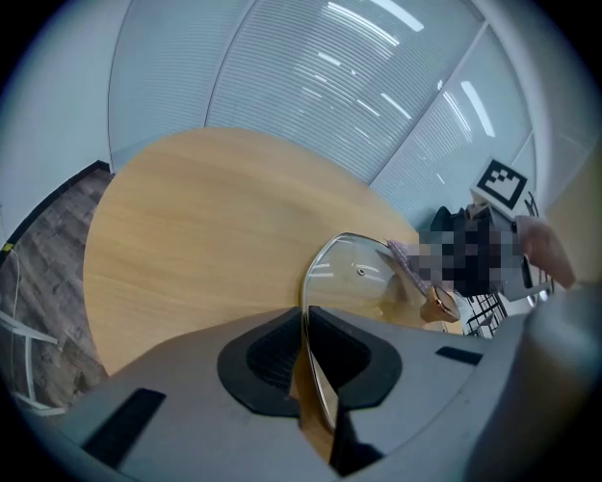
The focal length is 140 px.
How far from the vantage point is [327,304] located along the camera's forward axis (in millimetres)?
142

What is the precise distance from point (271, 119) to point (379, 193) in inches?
30.05

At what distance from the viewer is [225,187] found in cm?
18.1

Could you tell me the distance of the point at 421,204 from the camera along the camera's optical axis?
84.3 cm

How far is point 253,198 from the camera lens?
194 millimetres

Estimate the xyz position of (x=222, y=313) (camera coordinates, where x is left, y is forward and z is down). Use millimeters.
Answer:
(56, 91, 52)

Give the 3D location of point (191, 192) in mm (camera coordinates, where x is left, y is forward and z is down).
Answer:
(133, 146, -59)

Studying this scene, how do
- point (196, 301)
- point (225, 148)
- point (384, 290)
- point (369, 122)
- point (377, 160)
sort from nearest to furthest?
point (196, 301)
point (384, 290)
point (225, 148)
point (369, 122)
point (377, 160)

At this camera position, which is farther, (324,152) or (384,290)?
(324,152)

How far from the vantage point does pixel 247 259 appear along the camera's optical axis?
129 mm

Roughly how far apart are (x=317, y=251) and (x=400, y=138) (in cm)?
87.4

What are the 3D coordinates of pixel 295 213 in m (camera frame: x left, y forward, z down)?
(0.009, 0.215, -0.041)

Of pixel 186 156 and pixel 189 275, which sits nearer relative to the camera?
pixel 189 275

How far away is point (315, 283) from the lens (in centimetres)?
14.4

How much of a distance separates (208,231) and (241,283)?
0.062 metres

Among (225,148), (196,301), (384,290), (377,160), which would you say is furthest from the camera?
(377,160)

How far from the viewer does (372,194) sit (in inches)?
24.51

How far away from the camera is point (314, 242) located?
0.191 metres

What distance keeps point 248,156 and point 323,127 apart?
560 millimetres

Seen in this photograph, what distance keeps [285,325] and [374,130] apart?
35.34 inches

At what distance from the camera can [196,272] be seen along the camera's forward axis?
9.9cm

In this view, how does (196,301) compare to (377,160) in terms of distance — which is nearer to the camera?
(196,301)

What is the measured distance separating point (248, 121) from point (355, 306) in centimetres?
89.4
